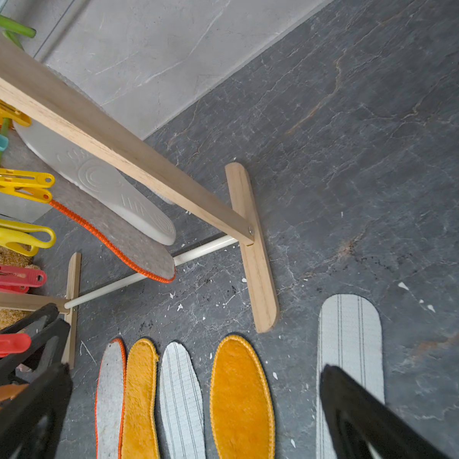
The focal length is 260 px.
The off-center distance of the embossed white insole seen at (75,163) from the gripper centerline is 5.3 inches left.
The embossed white insole seen at (75,163) has a depth from the camera of 10.9 inches.
The gripper, to aim squarely at the embossed white insole seen at (75,163), must move in the image up.
